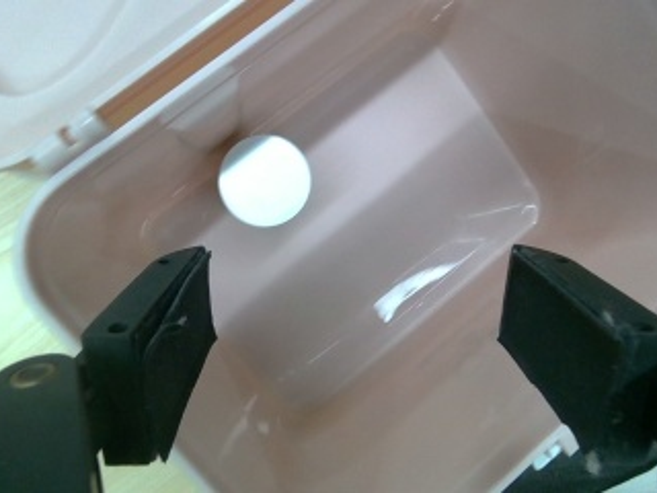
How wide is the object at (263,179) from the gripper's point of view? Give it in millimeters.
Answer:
Around 40 mm
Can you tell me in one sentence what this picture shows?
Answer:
A black two-fingered gripper is held over an open, pale pinkish plastic container that has a round white object inside it.
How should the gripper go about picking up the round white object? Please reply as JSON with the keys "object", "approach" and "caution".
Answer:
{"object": "round white object", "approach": "Move above it, lower the open fingers on either side, then close them gently and lift straight up.", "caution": "It sits near the container's wall, so avoid bumping the side with a finger."}
